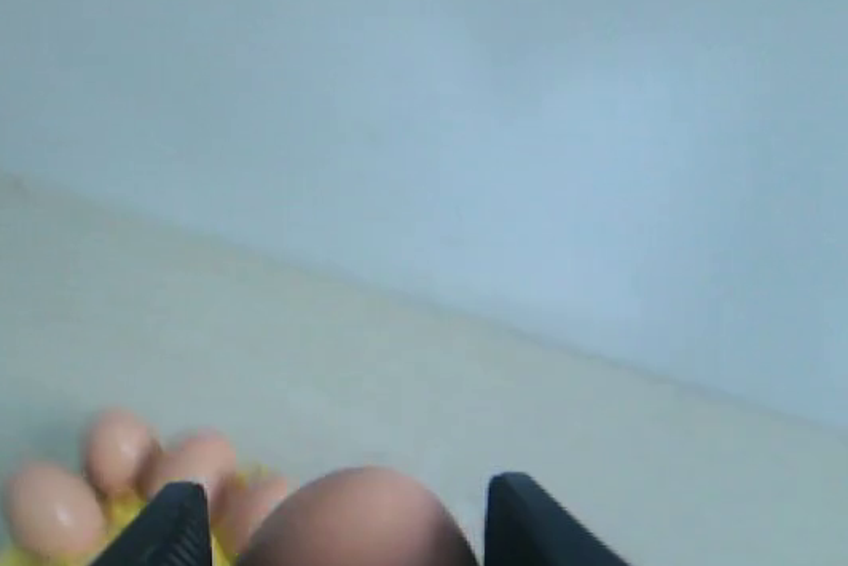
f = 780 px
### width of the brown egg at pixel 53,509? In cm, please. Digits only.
4.8

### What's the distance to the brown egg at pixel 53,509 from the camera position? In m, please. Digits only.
0.407

